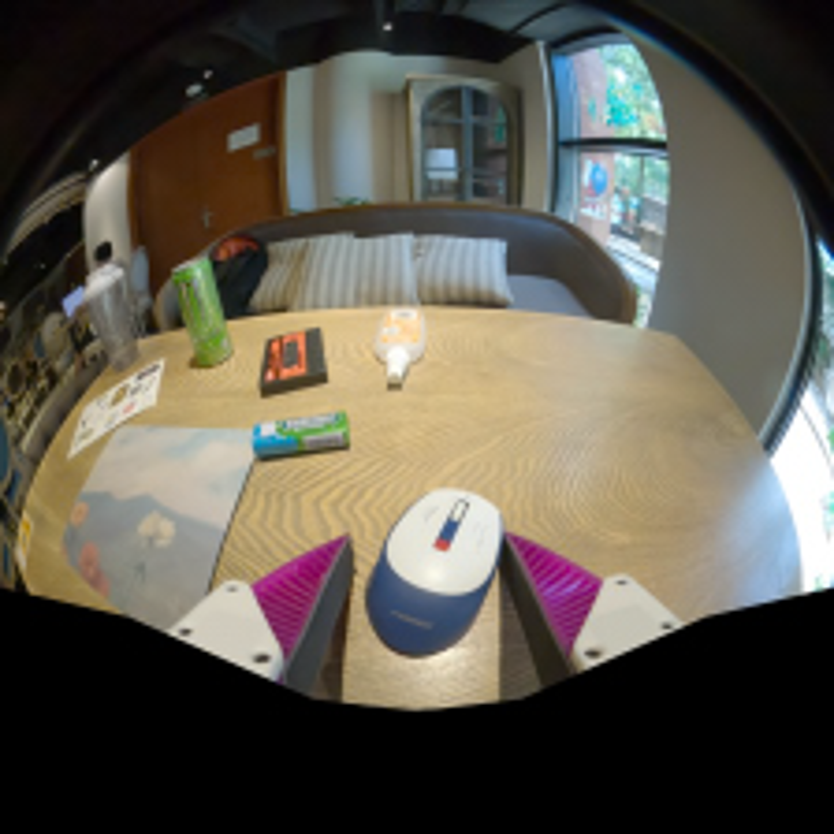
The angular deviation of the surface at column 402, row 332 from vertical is 86 degrees.
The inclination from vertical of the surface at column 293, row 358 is 89 degrees.
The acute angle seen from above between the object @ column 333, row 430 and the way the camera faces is 83 degrees.
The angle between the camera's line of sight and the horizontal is 41 degrees.
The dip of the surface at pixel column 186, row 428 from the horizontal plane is 0 degrees.
